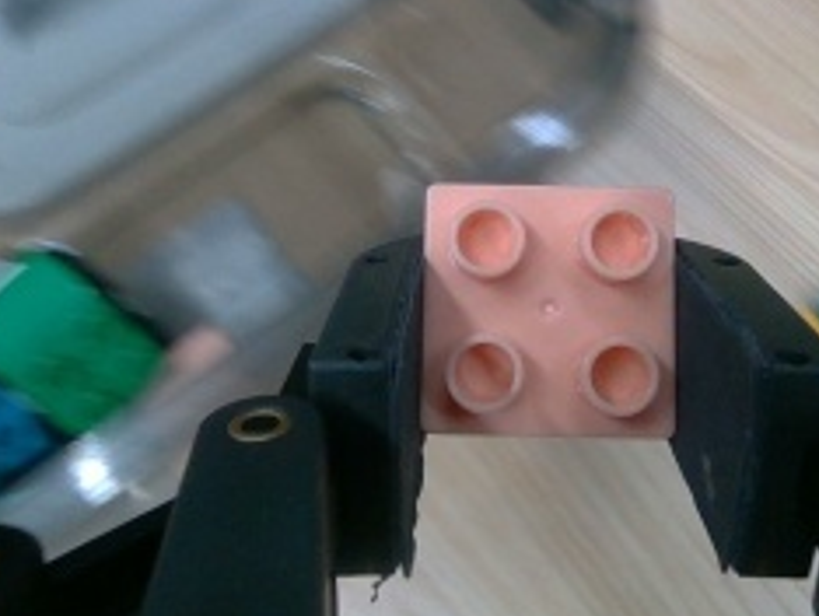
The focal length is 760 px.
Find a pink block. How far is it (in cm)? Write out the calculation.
Pixel: (547, 278)
Opposite edges: (547, 187), (547, 435)
Apparent span = 435 - 187 = 248 px
Real span ~ 3.4 cm
Depth = focal length * real span / apparent span = 760 * 3.4 / 248 = 10.4 cm
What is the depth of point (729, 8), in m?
0.311
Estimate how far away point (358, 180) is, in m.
0.288
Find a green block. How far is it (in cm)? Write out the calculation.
Pixel: (40, 330)
Opposite edges: (8, 388), (100, 287)
Apparent span = sqrt((100 - 8)**2 + (388 - 287)**2) = 137 px
Real span ~ 3.8 cm
Depth = focal length * real span / apparent span = 760 * 3.8 / 137 = 21.1 cm
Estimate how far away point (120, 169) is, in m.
0.293
